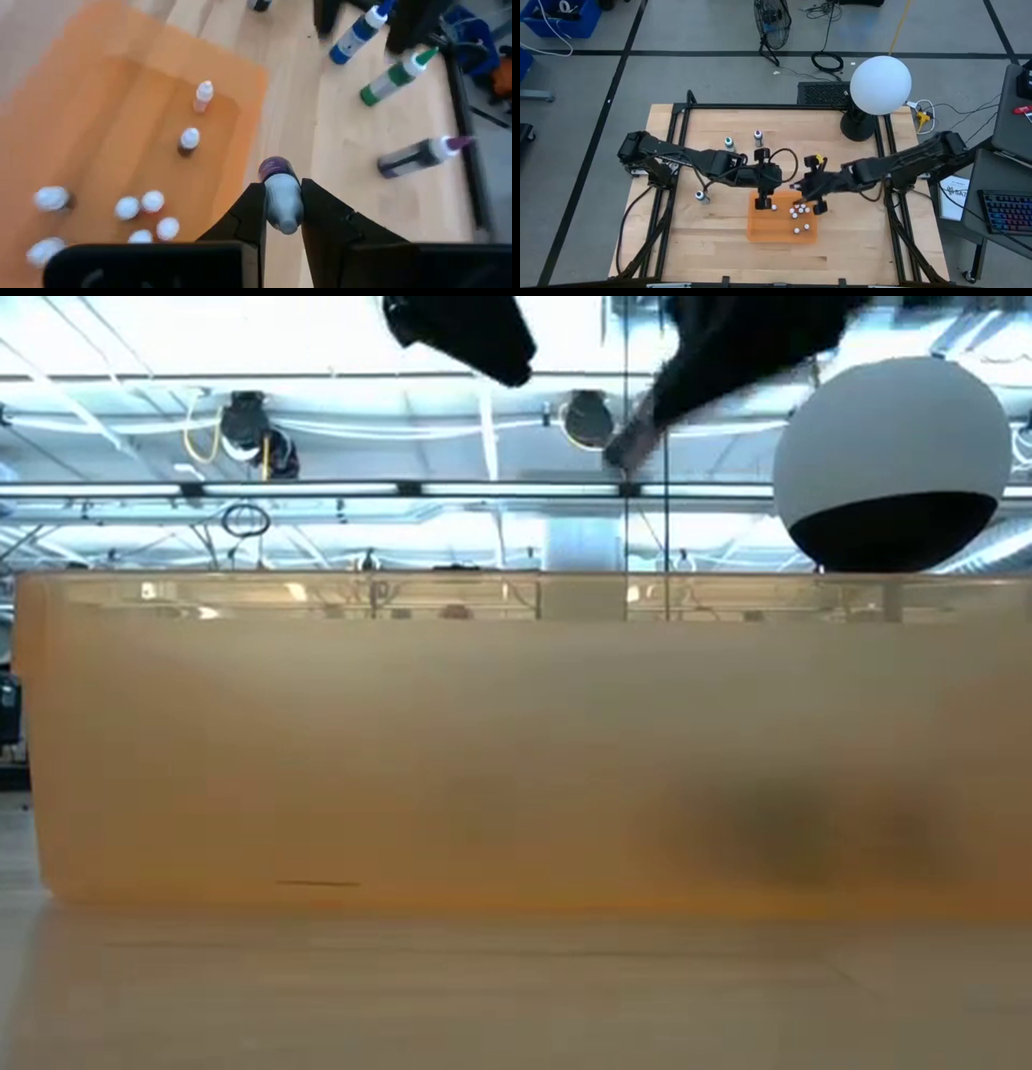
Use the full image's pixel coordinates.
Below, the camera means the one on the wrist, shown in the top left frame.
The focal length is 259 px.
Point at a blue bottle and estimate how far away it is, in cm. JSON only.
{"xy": [351, 36], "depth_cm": 37.8}
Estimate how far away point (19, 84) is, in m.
0.242
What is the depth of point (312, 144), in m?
0.345
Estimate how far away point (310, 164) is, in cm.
33.2
